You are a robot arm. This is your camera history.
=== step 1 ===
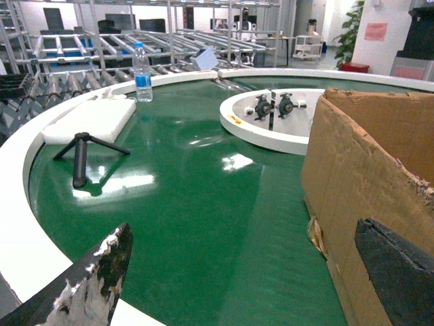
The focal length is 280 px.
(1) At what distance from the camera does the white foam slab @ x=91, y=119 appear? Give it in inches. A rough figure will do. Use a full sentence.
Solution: The white foam slab @ x=91, y=119 lies at roughly 32 inches from the camera.
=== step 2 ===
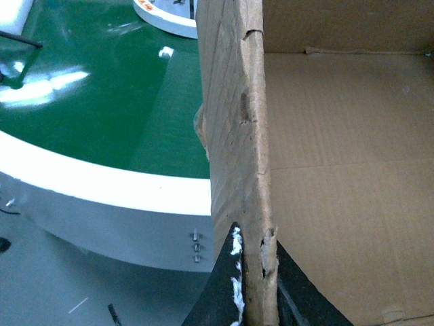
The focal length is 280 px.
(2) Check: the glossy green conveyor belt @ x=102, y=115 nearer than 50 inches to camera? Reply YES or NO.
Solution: YES.
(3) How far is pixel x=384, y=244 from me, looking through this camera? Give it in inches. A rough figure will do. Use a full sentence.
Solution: The estimated depth of pixel x=384, y=244 from the camera is 10 inches.
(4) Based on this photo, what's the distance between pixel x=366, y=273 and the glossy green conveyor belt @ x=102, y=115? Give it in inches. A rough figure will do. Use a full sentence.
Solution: The distance of pixel x=366, y=273 from the glossy green conveyor belt @ x=102, y=115 is about 21 inches.
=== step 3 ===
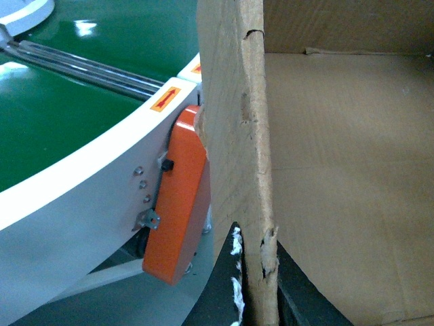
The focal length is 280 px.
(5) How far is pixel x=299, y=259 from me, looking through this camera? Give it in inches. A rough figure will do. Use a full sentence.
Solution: From where the picture was taken, pixel x=299, y=259 is about 10 inches away.
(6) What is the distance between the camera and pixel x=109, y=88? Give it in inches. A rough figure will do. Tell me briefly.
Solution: Pixel x=109, y=88 is at a depth of 23 inches.
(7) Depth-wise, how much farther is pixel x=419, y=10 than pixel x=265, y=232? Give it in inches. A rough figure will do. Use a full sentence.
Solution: The difference in camera distance, pixel x=419, y=10 minus pixel x=265, y=232, is 8 inches.
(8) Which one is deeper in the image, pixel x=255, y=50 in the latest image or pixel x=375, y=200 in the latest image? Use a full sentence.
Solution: Comparing how far pixel x=375, y=200 in the latest image and pixel x=255, y=50 in the latest image are from the camera, the farther is pixel x=375, y=200 in the latest image.
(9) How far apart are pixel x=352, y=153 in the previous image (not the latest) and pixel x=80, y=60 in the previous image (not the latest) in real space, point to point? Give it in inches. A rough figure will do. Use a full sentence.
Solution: Pixel x=352, y=153 in the previous image (not the latest) and pixel x=80, y=60 in the previous image (not the latest) are 27 inches apart.
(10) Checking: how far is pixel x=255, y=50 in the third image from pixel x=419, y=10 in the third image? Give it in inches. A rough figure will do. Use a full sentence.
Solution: The actual distance between pixel x=255, y=50 in the third image and pixel x=419, y=10 in the third image is close to 12 inches.
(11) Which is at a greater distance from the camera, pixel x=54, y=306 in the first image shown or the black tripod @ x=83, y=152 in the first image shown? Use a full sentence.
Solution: Of pixel x=54, y=306 in the first image shown and the black tripod @ x=83, y=152 in the first image shown, the one farther from the camera is the black tripod @ x=83, y=152 in the first image shown.
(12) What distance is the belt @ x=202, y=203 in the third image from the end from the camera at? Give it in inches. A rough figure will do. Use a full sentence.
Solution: The camera sees the belt @ x=202, y=203 in the third image from the end at a depth of 20 inches.
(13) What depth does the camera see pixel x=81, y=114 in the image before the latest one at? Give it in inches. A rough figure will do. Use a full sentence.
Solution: From where the picture was taken, pixel x=81, y=114 in the image before the latest one is about 22 inches away.
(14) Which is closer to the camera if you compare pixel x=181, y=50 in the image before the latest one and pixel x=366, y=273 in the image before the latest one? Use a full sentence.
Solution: When pixel x=181, y=50 in the image before the latest one and pixel x=366, y=273 in the image before the latest one are compared by distance to the camera, the closer is pixel x=366, y=273 in the image before the latest one.
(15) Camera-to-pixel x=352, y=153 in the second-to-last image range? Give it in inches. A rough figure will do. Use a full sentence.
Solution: From the look of it, pixel x=352, y=153 in the second-to-last image is 12 inches from the camera.
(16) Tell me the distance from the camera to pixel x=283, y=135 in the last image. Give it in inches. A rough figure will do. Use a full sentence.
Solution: From the look of it, pixel x=283, y=135 in the last image is 12 inches from the camera.
